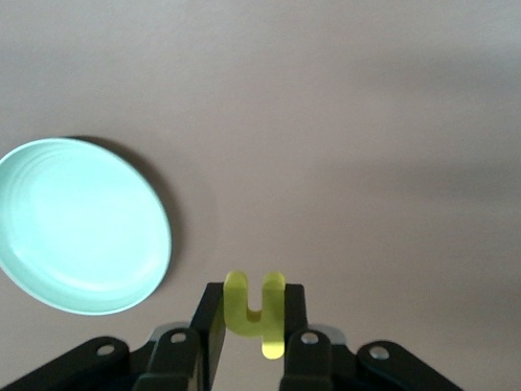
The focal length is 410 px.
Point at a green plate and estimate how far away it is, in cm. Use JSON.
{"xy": [73, 226], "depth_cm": 43.4}
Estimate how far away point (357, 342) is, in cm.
45.6
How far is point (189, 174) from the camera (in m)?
0.409
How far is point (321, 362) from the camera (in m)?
0.106
